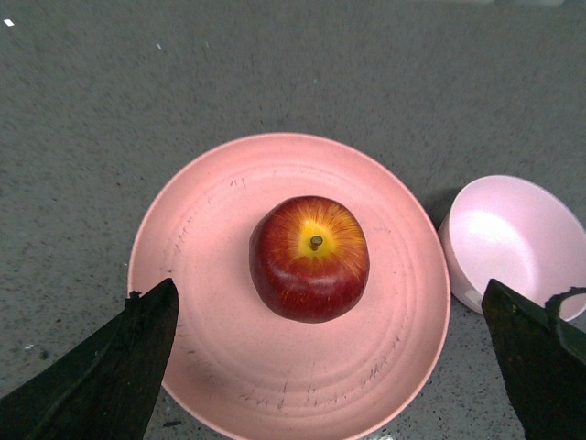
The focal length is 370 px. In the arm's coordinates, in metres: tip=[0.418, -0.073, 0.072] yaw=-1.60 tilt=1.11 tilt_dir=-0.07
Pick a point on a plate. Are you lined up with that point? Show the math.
Plate: pixel (257, 373)
Going straight down, the gripper lands at: (278, 391)
Error right in the image ≈ -0.014 m
Error up in the image ≈ 0.011 m
Image right, in the arm's axes = (cos(yaw), sin(yaw)) = (cos(-1.60), sin(-1.60)) = (-0.029, -1.000)
Image up, in the arm's axes = (-sin(yaw), cos(yaw)) = (1.000, -0.029)
Move = error right × image right + error up × image up = -0.014 × (-0.029, -1.000) + 0.011 × (1.000, -0.029) = (0.011, 0.014) m
New position = tip + move = (0.418, -0.073) + (0.011, 0.014) = (0.429, -0.059) m
Distance to move = √(0.011² + 0.014²) = 0.018 m
Lined up (within 0.02 m)? 0.018 < 0.02, so yes
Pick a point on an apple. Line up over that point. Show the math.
Apple: pixel (308, 257)
Going straight down, the gripper lands at: (278, 391)
Error right in the image ≈ 0.008 m
Error up in the image ≈ 0.059 m
Image right, in the arm's axes = (cos(yaw), sin(yaw)) = (cos(-1.60), sin(-1.60)) = (-0.029, -1.000)
Image up, in the arm's axes = (-sin(yaw), cos(yaw)) = (1.000, -0.029)
Move = error right × image right + error up × image up = 0.008 × (-0.029, -1.000) + 0.059 × (1.000, -0.029) = (0.059, -0.010) m
New position = tip + move = (0.418, -0.073) + (0.059, -0.010) = (0.477, -0.083) m
Distance to move = √(0.059² + (-0.010)²) = 0.060 m
Lined up to begin with (within 0.02 m)? 0.060 ≥ 0.02, so no
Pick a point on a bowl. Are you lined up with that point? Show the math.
Bowl: pixel (507, 231)
Going straight down, the gripper lands at: (278, 391)
Error right in the image ≈ 0.199 m
Error up in the image ≈ 0.136 m
Image right, in the arm's axes = (cos(yaw), sin(yaw)) = (cos(-1.60), sin(-1.60)) = (-0.029, -1.000)
Image up, in the arm's axes = (-sin(yaw), cos(yaw)) = (1.000, -0.029)
Move = error right × image right + error up × image up = 0.199 × (-0.029, -1.000) + 0.136 × (1.000, -0.029) = (0.130, -0.203) m
New position = tip + move = (0.418, -0.073) + (0.130, -0.203) = (0.548, -0.276) m
Distance to move = √(0.130² + (-0.203)²) = 0.241 m
Lined up (within 0.02 m)? 0.241 ≥ 0.02, so no
